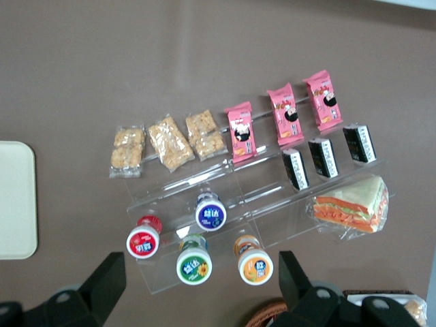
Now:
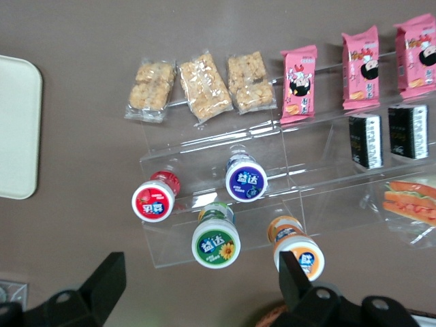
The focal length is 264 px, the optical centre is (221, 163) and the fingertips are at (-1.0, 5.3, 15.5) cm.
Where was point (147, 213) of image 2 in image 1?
[139, 252]
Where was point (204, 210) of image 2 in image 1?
[183, 242]
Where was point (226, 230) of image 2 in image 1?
[200, 255]
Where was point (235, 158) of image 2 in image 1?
[201, 197]
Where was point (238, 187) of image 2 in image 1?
[205, 221]
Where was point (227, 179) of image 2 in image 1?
[196, 216]
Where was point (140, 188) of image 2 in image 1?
[131, 233]
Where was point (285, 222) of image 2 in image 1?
[244, 240]
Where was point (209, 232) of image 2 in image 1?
[188, 258]
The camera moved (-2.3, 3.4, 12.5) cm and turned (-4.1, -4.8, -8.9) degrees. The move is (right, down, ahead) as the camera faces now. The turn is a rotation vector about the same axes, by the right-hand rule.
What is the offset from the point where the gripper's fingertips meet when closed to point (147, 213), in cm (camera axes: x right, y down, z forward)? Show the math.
In image 1: (139, 252)
Lens distortion: small
Corrected for the turn = (139, 252) rotated by (4.1, 4.8, 8.9) degrees = (153, 218)
Shift in x = 153 - 147 = 6 px, too small to triangulate
Depth ≈ 35.4 cm
Right of the camera = (x - centre x) · depth / focal length = (147 - 221) · 35.4 / 264 = -9.9 cm
Down from the camera = (y - centre y) · depth / focal length = (213 - 163) · 35.4 / 264 = 6.7 cm
From the fingertips = (right, down, depth) - fingertips = (-9.9, 6.7, 35.4) - (-1.0, 5.3, 15.5) = (-8.9, 1.4, 19.9) cm
Would the fingertips close on that exact spot? no
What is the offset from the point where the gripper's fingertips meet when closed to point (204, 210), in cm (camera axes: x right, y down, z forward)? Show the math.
In image 1: (183, 242)
Lens distortion: small
Corrected for the turn = (183, 242) rotated by (4.1, 4.8, 8.9) degrees = (196, 216)
Shift in x = 196 - 204 = -8 px, too small to triangulate
Depth ≈ 35.8 cm
Right of the camera = (x - centre x) · depth / focal length = (204 - 221) · 35.8 / 264 = -2.3 cm
Down from the camera = (y - centre y) · depth / focal length = (210 - 163) · 35.8 / 264 = 6.4 cm
From the fingertips = (right, down, depth) - fingertips = (-2.3, 6.4, 35.8) - (-1.0, 5.3, 15.5) = (-1.3, 1.1, 20.3) cm
Would the fingertips close on that exact spot? no
